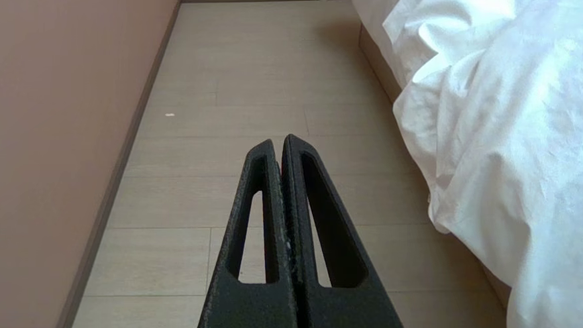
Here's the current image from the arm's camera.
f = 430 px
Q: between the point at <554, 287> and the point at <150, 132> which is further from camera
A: From the camera's viewpoint, the farther of the point at <554, 287> and the point at <150, 132> is the point at <150, 132>.
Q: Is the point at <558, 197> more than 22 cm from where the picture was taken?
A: Yes.
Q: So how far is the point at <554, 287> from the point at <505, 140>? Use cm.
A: The Euclidean distance from the point at <554, 287> to the point at <505, 140> measures 16.1 cm.
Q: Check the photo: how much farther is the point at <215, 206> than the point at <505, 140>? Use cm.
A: How much farther the point at <215, 206> is than the point at <505, 140> from the camera: 59.7 cm.
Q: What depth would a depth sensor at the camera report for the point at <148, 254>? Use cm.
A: The depth of the point at <148, 254> is 97.9 cm.
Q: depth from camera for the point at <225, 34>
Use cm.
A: The camera is separated from the point at <225, 34> by 176.6 cm.
